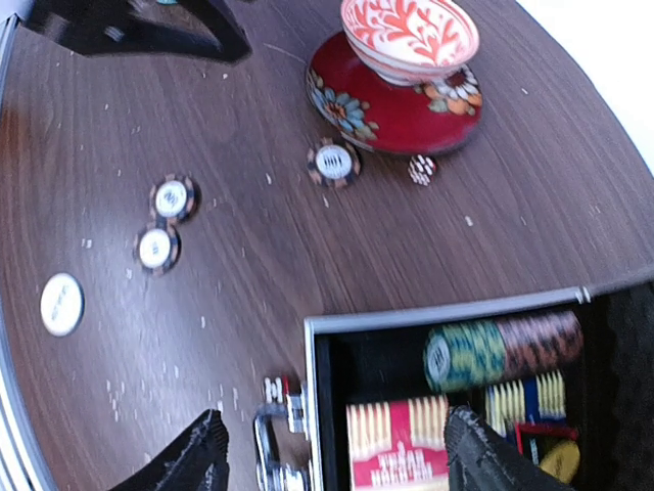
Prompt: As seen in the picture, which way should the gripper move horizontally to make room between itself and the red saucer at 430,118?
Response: Left

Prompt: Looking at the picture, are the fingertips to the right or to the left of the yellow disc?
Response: Left

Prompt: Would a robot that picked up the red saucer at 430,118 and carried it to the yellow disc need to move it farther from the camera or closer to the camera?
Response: Closer

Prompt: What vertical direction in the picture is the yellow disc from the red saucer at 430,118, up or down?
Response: Down

